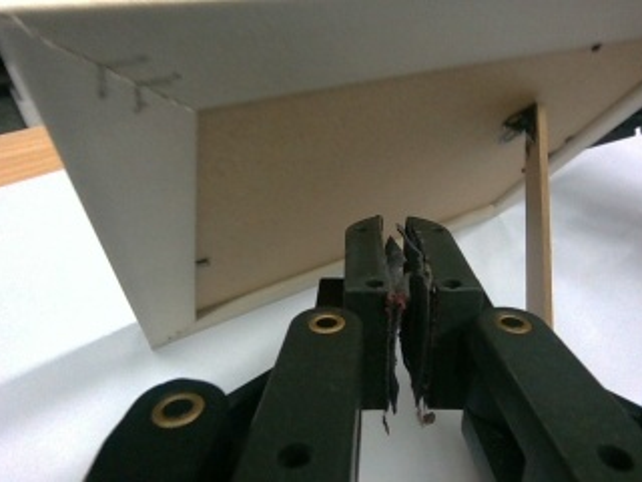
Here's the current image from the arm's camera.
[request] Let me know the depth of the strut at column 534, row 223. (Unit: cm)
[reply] 15.9 centimeters
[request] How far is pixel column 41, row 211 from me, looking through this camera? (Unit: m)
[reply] 0.285 meters
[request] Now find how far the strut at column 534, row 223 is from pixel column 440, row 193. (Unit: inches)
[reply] 2.3 inches
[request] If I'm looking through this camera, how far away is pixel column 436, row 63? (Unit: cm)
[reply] 9.9 centimeters
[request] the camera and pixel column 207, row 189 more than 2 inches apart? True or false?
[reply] true
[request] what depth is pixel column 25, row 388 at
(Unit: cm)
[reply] 20.6 centimeters
